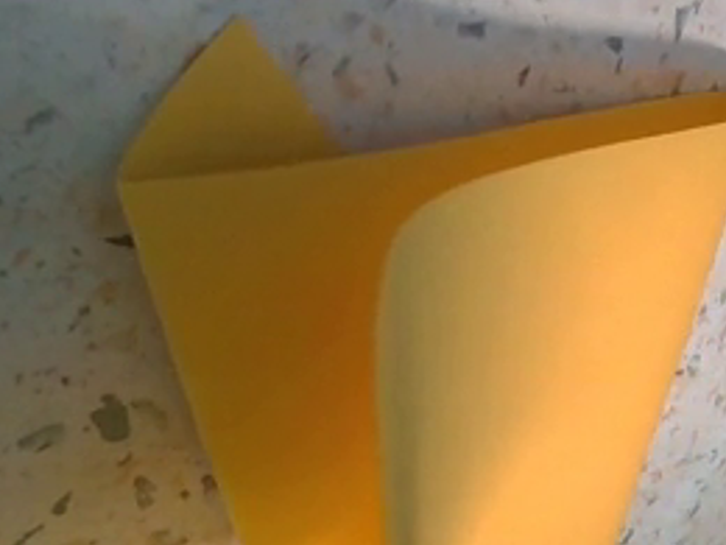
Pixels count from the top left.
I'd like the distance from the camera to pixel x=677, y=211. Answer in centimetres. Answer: 12.2
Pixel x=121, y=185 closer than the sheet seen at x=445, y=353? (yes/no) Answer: Yes.
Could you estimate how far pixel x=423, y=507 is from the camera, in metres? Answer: 0.114
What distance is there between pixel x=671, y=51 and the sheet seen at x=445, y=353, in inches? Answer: 1.6
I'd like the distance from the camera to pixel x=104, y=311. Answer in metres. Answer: 0.082
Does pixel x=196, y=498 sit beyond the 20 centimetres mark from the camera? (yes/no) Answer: No.
